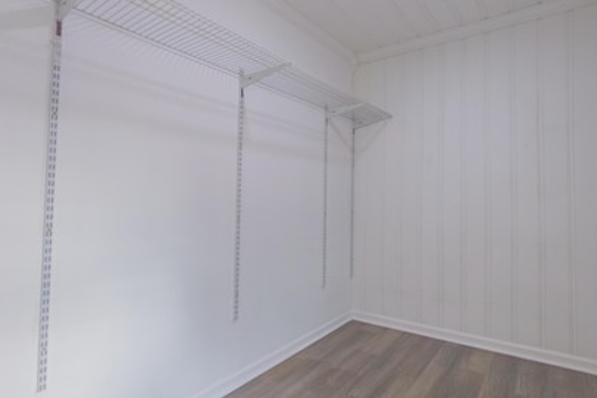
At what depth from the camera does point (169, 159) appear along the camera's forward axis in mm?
1650

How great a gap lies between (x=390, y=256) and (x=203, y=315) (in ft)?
4.85

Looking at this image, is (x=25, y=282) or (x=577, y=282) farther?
(x=577, y=282)

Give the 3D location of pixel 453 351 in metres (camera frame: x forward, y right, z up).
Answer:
(2.03, 1.10, -1.08)

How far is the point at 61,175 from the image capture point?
1.36 m

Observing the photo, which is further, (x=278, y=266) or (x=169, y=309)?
(x=278, y=266)

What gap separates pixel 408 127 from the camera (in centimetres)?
244

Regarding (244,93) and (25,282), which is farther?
(244,93)

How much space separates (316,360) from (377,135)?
180 cm

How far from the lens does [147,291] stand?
1584mm

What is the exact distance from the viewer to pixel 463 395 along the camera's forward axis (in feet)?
5.13

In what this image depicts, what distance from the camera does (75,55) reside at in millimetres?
1390

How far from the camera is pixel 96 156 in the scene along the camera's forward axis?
1.44 metres

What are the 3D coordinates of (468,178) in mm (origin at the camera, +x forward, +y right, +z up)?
(2105, 1278, 154)

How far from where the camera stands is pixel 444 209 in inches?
87.8

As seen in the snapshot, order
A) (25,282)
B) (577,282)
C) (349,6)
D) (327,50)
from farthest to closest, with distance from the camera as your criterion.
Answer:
(327,50)
(349,6)
(577,282)
(25,282)

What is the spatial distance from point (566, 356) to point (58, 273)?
2.65 m

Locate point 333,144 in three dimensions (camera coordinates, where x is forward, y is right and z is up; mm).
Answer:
(2589, 325, 455)

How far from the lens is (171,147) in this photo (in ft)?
5.43

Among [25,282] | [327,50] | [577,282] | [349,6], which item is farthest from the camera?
[327,50]

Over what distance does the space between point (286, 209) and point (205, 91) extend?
0.86 m

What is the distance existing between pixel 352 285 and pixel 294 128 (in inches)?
57.8

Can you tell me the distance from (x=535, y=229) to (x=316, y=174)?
5.28 feet
